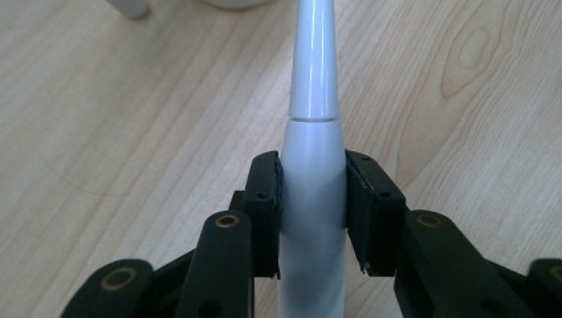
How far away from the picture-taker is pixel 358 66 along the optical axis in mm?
156

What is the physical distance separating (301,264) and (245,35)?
127mm

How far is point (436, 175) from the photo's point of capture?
0.150m

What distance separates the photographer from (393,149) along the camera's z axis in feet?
0.498

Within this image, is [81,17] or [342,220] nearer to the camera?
[342,220]

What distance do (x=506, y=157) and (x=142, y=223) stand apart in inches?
7.70

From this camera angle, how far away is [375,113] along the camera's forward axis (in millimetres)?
154

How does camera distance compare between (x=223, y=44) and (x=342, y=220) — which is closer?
(x=342, y=220)

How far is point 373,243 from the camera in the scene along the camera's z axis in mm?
74

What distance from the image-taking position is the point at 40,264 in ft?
0.504

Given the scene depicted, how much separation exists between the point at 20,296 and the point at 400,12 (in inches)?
10.09

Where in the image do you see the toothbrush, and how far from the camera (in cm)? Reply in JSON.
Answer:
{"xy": [313, 100], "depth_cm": 8.3}

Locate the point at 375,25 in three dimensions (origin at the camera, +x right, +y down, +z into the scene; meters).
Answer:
(0.052, -0.074, 0.158)

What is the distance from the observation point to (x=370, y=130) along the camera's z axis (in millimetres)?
153

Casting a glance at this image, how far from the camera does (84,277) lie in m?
0.152

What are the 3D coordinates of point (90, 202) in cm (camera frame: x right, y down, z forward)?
(-10.4, 2.3, 15.5)

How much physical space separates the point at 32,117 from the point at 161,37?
0.279 feet

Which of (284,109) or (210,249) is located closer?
(210,249)
